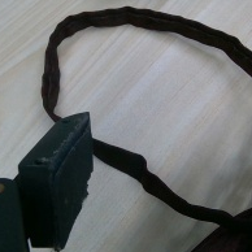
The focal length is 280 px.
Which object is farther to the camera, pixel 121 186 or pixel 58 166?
pixel 121 186

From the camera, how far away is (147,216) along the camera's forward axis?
0.144 meters

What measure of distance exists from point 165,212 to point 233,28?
0.420 feet

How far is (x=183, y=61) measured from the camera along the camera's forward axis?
176 mm

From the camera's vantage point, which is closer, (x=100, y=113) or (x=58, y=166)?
(x=58, y=166)

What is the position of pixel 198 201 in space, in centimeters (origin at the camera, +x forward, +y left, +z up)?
(14.4, -3.8, -3.9)

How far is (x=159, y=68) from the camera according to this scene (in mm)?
176

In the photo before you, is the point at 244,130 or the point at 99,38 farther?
the point at 99,38

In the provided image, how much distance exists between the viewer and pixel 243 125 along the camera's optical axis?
0.511 ft

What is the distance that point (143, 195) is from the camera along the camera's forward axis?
148 mm

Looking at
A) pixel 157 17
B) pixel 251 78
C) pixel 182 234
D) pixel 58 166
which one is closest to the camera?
pixel 58 166

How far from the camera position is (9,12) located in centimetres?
20.8

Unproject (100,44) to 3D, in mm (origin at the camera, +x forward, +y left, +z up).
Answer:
(188, 16, 54)

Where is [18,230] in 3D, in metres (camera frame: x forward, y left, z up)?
(0.057, 0.020, -0.020)

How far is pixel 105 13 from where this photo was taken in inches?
7.47

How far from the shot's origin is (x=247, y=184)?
14.3cm

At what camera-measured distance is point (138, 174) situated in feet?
0.495

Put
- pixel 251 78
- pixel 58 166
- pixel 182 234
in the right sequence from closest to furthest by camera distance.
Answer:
pixel 58 166, pixel 182 234, pixel 251 78

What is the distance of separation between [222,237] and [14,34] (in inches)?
7.19

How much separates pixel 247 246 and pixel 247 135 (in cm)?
5.7

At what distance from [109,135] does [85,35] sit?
0.248ft

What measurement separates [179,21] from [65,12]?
82mm

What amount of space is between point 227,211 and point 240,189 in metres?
0.013
